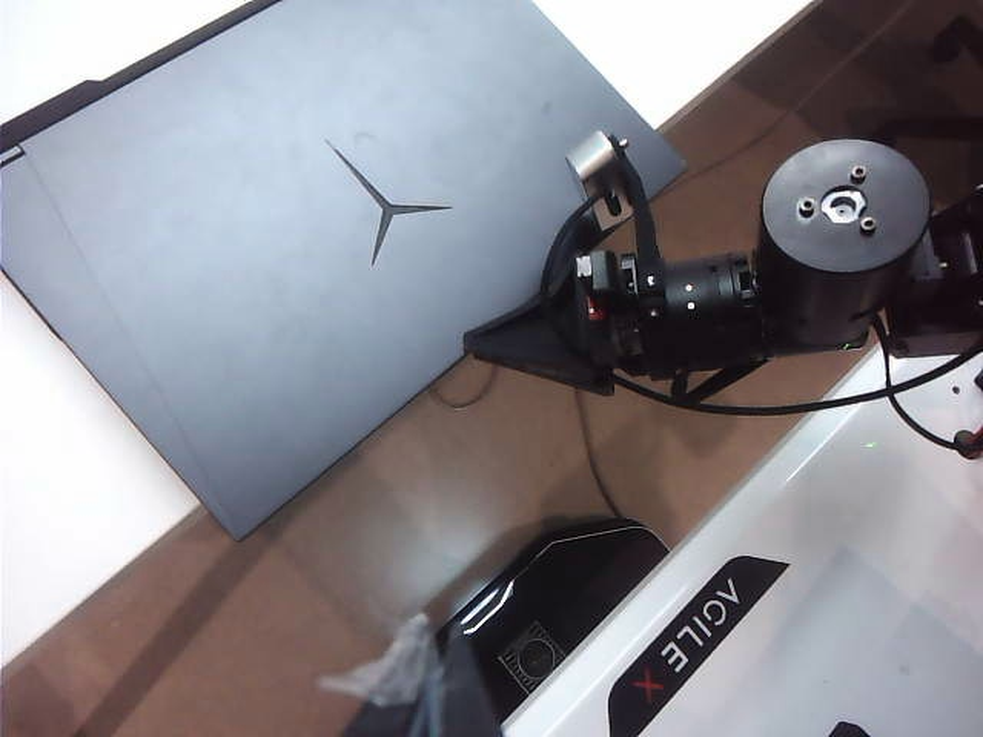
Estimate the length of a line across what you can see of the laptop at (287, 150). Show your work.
Real size ~ 25.8 cm
Edge pixels: (190, 36), (460, 355)
Size in pixels = sqrt((460 - 190)**2 + (355 - 36)**2) = 418 px
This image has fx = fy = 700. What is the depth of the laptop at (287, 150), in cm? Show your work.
Distance = focal length * real size / size in pixels = 700 * 25.8 / 418 = 43.2 cm
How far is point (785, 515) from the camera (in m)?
0.432
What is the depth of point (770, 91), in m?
1.551
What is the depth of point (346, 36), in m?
0.447
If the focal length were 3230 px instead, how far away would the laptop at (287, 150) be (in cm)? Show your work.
Distance = focal length * real size / size in pixels = 3230 * 25.8 / 418 = 199.4 cm
